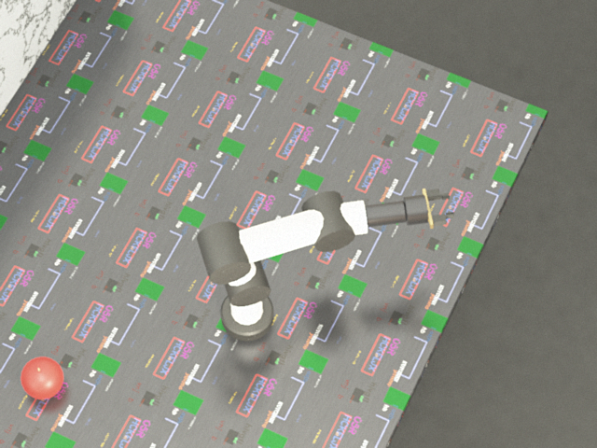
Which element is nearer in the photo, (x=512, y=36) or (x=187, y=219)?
(x=187, y=219)

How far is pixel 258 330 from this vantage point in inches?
129.91

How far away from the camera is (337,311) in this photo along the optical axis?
3355mm

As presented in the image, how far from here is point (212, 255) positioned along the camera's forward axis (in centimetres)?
303.4

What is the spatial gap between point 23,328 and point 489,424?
1.154 metres

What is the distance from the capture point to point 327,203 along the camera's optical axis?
3157 mm

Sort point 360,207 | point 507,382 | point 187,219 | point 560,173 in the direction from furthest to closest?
point 560,173 → point 507,382 → point 187,219 → point 360,207

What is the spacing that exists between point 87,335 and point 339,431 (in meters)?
0.539

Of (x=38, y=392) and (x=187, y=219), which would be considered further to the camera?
(x=187, y=219)

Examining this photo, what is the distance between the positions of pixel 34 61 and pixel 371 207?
0.903 metres

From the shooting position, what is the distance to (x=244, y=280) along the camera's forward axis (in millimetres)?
3128

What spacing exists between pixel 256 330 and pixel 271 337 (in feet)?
0.148

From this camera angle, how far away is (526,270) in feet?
13.325

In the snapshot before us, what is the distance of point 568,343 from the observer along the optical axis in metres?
3.971

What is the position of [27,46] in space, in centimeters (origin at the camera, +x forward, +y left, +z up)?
(356.2, 57.6, 37.8)

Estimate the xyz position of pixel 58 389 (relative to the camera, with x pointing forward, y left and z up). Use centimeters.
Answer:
(324.4, 46.5, -32.0)

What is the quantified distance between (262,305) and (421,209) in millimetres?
393

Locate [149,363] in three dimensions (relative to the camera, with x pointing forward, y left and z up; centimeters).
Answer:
(330.6, 29.3, -27.5)

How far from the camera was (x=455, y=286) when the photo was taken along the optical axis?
337.8 cm

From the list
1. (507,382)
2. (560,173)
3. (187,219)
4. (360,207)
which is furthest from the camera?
(560,173)

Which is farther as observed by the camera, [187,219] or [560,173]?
[560,173]

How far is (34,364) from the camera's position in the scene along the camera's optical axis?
322.9 centimetres

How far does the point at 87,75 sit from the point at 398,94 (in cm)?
67.3
